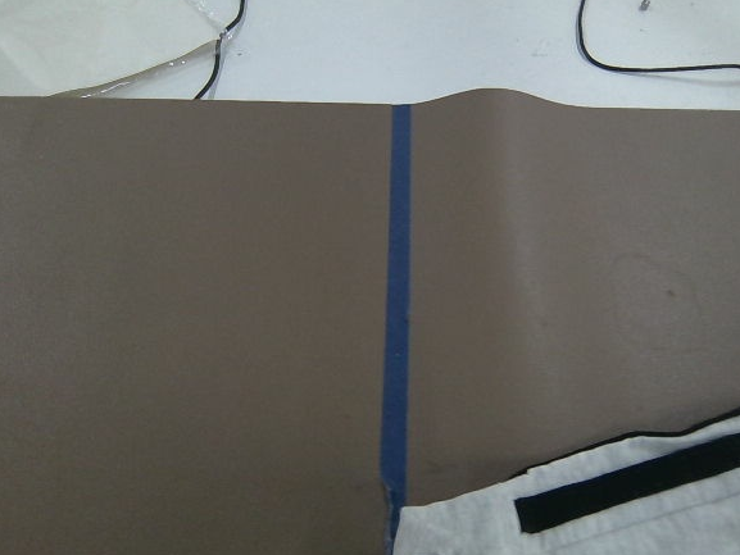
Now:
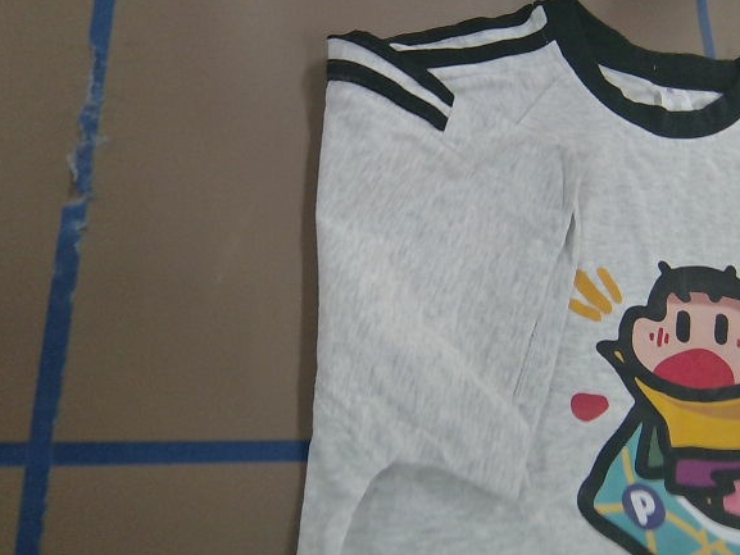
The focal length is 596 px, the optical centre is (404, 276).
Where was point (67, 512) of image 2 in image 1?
out of view
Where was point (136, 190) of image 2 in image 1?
out of view
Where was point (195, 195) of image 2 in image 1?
out of view
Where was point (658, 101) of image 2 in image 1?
out of view
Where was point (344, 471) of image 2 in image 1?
out of view
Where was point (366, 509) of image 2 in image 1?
out of view
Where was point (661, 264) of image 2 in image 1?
out of view
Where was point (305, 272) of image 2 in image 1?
out of view
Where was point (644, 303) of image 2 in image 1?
out of view
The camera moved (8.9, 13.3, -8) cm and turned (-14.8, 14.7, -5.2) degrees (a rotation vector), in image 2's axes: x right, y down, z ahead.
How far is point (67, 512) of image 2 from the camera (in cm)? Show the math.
In image 1: out of view, so can't triangulate
Depth by eye: about 24.1 cm
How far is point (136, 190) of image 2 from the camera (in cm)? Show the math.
In image 1: out of view, so can't triangulate
Depth by eye: about 28.6 cm
